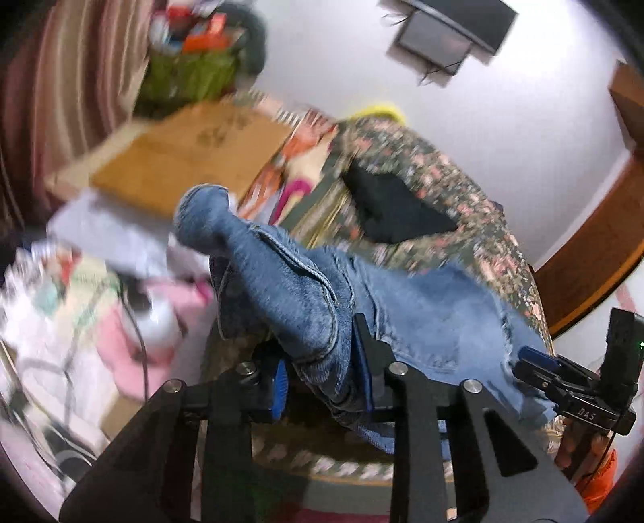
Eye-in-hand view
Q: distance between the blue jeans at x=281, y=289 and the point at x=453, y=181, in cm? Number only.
83.8
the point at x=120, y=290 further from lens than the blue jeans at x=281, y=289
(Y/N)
Y
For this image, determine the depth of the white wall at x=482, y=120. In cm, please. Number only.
119.1
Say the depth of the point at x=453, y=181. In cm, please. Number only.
73.2
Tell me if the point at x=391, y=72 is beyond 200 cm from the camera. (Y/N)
N
